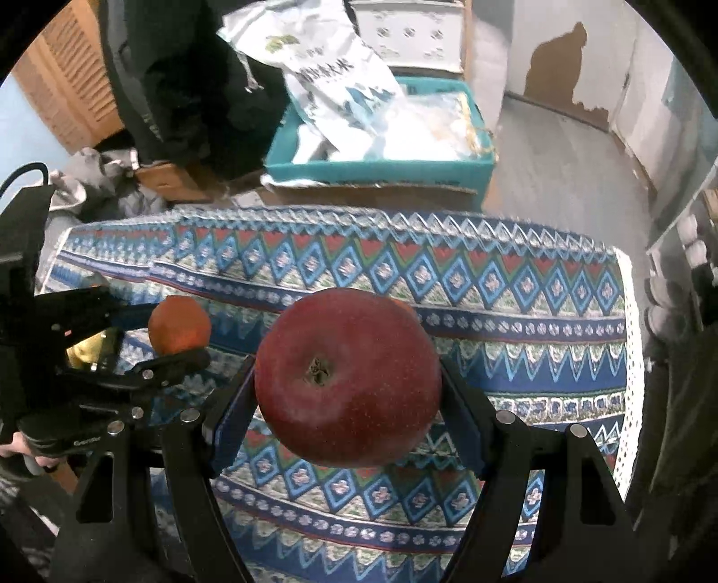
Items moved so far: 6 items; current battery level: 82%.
From where this photo was taken, how far away is the spot seen at (348, 376), in inches?
2.9in
Tell me how much more distant pixel (206, 255) is than pixel (414, 432). [inches]
8.8in
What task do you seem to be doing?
I seem to be picking up or moving a piece of fruit over a cloth-covered table.
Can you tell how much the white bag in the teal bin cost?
No, I can't tell its price from the photo.
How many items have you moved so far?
6 items
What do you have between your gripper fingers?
I have a round, dark red fruit between my fingers.
Need depth of pixel (298, 333) from the camera. [inches]
3.4in
